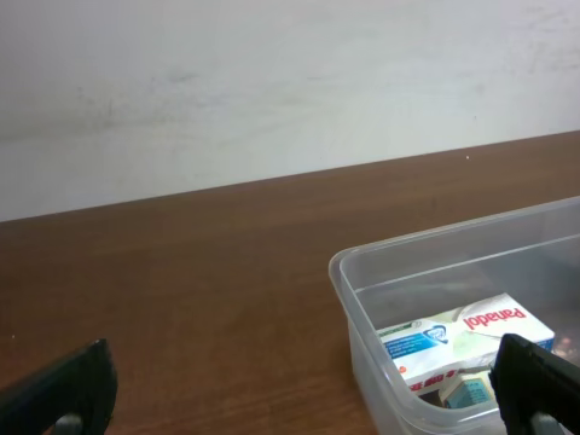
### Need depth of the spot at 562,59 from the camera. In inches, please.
approximately 24.2 in

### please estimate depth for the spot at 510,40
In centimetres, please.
approximately 58.9 cm

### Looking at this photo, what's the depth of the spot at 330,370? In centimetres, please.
approximately 29.7 cm

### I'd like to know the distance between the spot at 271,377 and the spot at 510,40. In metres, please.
approximately 0.608 m

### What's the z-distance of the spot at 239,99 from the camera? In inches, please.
approximately 22.5 in

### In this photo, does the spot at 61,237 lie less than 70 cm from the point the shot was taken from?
yes

